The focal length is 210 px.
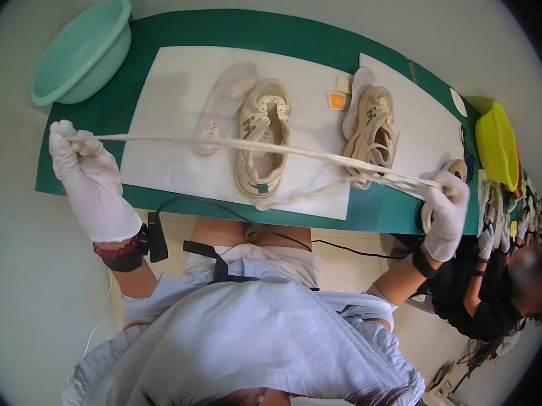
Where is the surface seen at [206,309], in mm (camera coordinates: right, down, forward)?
(-75, 129, 218)

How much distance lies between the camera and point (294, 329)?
0.22 m

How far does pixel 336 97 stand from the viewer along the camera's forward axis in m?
0.42

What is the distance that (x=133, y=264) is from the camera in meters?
0.22

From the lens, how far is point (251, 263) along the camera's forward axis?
1.443ft

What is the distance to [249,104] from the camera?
0.36m

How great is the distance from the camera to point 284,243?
57.6cm

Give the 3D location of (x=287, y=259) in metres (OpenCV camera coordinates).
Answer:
(0.046, 0.151, 0.544)

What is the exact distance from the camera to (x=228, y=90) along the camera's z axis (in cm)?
39.5

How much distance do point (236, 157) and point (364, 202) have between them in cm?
30.4

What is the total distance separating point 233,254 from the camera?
1.837 feet

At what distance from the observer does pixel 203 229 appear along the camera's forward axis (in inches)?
21.31

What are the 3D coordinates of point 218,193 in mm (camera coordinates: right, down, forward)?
(-104, -20, 402)

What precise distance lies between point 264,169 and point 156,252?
23.2cm
